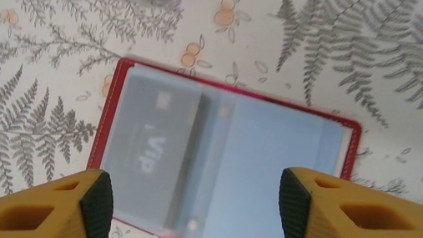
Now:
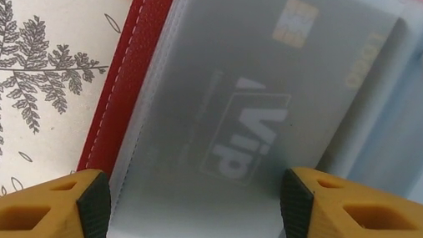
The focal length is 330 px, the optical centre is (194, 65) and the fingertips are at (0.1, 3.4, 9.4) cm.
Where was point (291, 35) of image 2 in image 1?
[162, 105]
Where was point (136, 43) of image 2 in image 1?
[107, 115]
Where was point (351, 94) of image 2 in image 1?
[190, 127]
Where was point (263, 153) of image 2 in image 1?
[158, 158]
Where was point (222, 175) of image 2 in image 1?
[143, 170]
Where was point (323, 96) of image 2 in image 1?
[179, 129]
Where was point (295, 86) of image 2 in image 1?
[168, 126]
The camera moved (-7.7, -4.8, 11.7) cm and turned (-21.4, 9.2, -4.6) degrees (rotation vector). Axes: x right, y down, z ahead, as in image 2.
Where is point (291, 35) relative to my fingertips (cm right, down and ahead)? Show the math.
In image 1: (162, 105)
Lens distortion: small
Corrected for the turn = (162, 105) rotated by (21.4, -9.2, 4.6) degrees = (107, -26)
Shift in x = 107 - 291 = -184 px
Pixels from centre = 107 - 194 = -87 px
Depth = (focal length * move right - pixels from centre * move ahead) / shift = (330 * (-7.7) - (-87) * 11.7) / (-184) = (-2541 - (-1017.9)) / (-184) = -1523.1 / (-184) = 8.3 cm
Right of the camera = (x - centre x) * depth / focal length = (291 - 194) * 8.3 / 330 = 2.4 cm
Down from the camera = (y - centre y) * depth / focal length = (35 - 65) * 8.3 / 330 = -0.8 cm
Offset = (right, down, depth) - fingertips = (2.4, -0.8, 8.3) - (0.1, 3.4, 9.4) = (2.3, -4.2, -1.1) cm
Between the fingers? no
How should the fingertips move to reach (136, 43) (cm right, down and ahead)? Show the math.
In image 1: (107, 115)
Lens distortion: small
Corrected for the turn = (107, 115) rotated by (21.4, -9.2, 4.6) degrees = (46, -21)
Shift in x = 46 - 136 = -90 px
Pixels from centre = 46 - 194 = -148 px
Depth = (focal length * move right - pixels from centre * move ahead) / shift = (330 * (-7.7) - (-148) * 11.7) / (-90) = (-2541 - (-1731.6)) / (-90) = -809.4 / (-90) = 9.0 cm
Right of the camera = (x - centre x) * depth / focal length = (136 - 194) * 9.0 / 330 = -1.6 cm
Down from the camera = (y - centre y) * depth / focal length = (43 - 65) * 9.0 / 330 = -0.6 cm
Offset = (right, down, depth) - fingertips = (-1.6, -0.6, 9.0) - (0.1, 3.4, 9.4) = (-1.7, -4.0, -0.4) cm
Between the fingers? no
